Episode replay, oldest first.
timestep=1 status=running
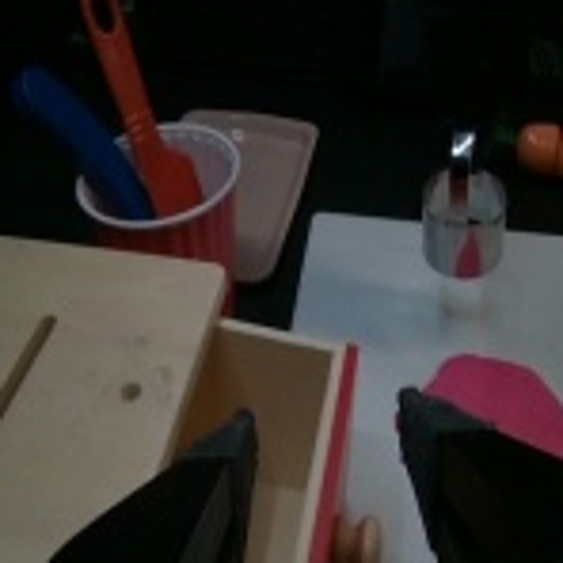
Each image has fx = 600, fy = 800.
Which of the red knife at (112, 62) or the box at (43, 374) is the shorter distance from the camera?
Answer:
The box is nearer.
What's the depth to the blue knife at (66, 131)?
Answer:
33.0 centimeters.
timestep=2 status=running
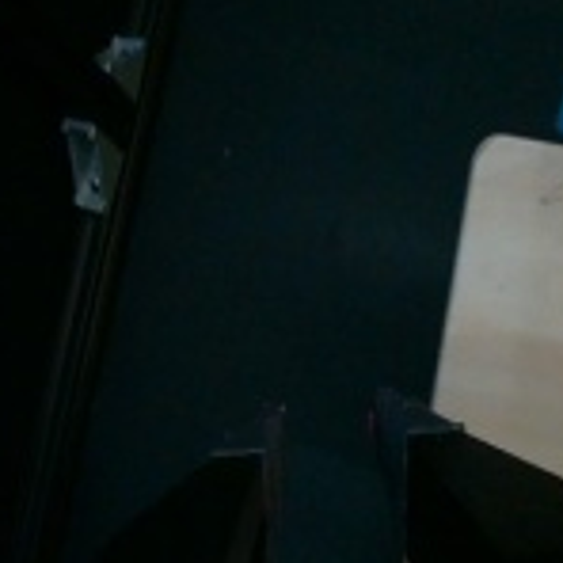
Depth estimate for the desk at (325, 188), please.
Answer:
Maybe 32.5 centimeters.
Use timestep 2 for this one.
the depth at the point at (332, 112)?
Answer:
33.1 centimeters, roughly.
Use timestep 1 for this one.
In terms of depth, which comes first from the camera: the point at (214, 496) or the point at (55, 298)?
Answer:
The point at (214, 496), I think.
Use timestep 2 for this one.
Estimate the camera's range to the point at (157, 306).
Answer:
34.4 centimeters, roughly.
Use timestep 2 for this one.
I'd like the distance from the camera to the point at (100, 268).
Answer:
It's roughly 35.6 centimeters from the lens.
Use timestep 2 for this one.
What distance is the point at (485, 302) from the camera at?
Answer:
Its depth is about 17.4 centimeters.
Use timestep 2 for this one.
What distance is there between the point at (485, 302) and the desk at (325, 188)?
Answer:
Approximately 16.1 centimeters.
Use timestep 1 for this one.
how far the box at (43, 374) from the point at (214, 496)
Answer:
Around 18.6 centimeters.
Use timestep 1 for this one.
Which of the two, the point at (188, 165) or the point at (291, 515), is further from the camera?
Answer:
The point at (188, 165), it's more distant.
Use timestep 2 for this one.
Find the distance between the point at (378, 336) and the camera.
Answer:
Maybe 30.4 centimeters.
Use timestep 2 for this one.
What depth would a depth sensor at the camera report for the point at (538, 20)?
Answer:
The camera is 30.6 centimeters from the point at (538, 20).
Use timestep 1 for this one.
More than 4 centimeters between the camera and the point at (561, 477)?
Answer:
Yes.
